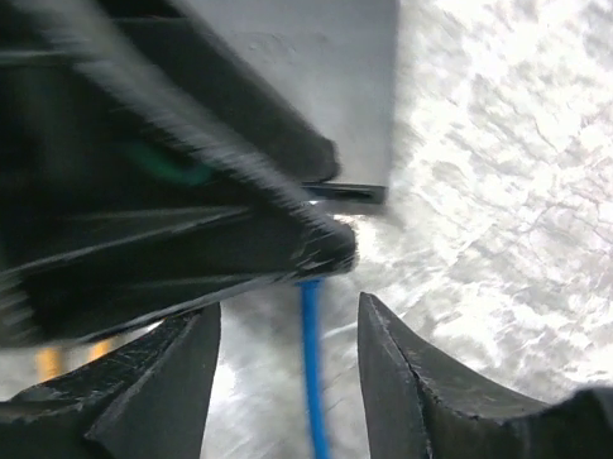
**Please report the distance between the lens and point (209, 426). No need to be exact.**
It's about 18cm away.

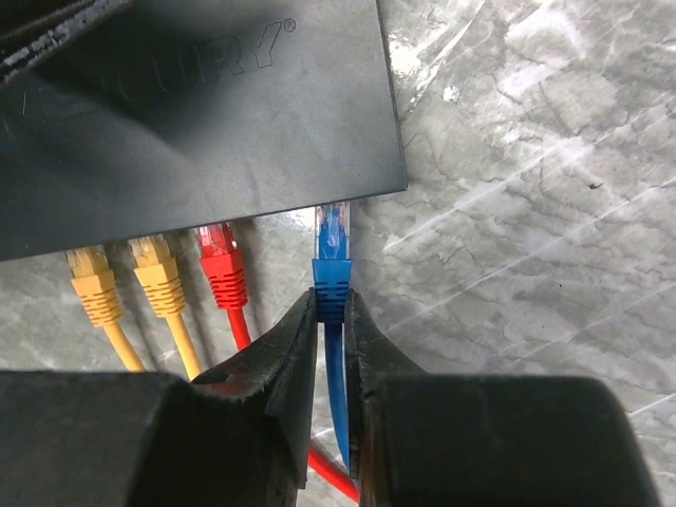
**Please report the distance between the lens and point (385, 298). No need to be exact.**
It's about 16cm away.

